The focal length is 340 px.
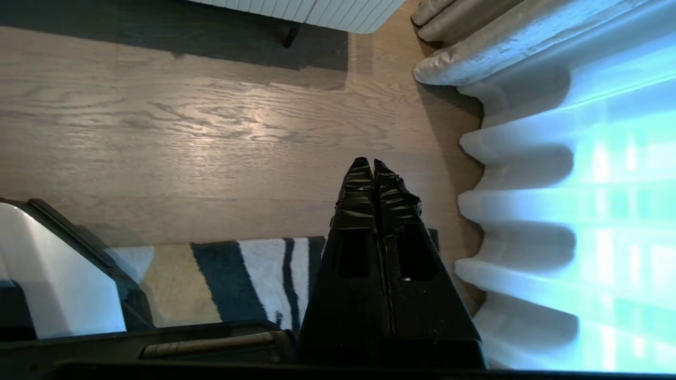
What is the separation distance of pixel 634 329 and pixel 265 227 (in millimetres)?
696

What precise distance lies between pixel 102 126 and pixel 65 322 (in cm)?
38.5

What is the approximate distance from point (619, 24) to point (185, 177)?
840mm

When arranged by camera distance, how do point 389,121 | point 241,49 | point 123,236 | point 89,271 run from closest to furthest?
point 89,271, point 123,236, point 241,49, point 389,121

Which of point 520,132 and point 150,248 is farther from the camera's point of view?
point 520,132

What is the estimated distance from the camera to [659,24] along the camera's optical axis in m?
0.560

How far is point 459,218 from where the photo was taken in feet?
3.005

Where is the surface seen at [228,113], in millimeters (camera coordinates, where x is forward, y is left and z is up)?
(721, 235, 165)

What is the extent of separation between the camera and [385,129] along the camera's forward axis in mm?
855

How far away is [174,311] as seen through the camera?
659mm

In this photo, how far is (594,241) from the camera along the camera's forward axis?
63.7 cm

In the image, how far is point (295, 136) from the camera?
2.531 feet

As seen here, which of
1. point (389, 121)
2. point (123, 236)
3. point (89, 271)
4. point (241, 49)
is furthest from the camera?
point (389, 121)

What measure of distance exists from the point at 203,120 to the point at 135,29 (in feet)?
0.698

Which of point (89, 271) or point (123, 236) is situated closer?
point (89, 271)

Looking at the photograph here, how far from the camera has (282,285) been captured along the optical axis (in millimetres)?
736

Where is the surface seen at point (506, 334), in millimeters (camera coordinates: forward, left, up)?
(800, -394, -337)

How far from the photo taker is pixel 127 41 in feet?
2.169

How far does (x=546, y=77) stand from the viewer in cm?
75.1

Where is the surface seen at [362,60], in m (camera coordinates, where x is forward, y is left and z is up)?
(0.842, -0.055, 0.325)

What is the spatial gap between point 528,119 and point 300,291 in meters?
0.635

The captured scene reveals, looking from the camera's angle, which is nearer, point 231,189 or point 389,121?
point 231,189

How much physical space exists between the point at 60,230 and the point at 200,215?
27.7 cm
